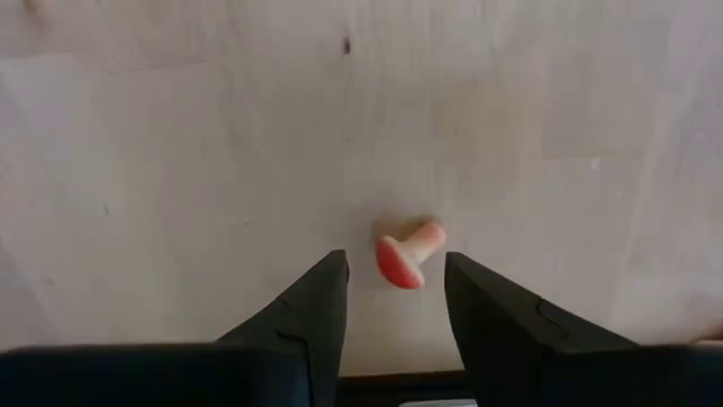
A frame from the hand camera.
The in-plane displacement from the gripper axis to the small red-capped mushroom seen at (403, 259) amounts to 1 cm right and 3 cm down.
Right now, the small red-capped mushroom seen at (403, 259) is 6 cm from the gripper tips.
